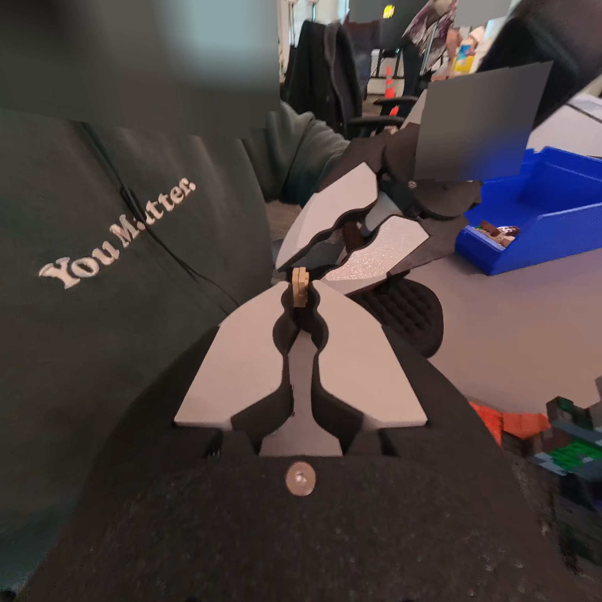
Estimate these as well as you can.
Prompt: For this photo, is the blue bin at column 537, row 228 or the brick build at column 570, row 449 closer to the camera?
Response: It looks like the brick build is nearer.

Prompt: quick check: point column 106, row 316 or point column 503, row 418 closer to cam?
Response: It looks like point column 106, row 316 is nearer.

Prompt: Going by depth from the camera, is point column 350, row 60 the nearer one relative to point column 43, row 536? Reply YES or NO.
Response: NO.

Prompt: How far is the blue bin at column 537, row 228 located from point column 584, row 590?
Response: Somewhere around 328 mm.

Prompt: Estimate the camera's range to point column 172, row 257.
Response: Somewhere near 199 mm.

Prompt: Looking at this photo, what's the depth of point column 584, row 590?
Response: It's 155 mm away.

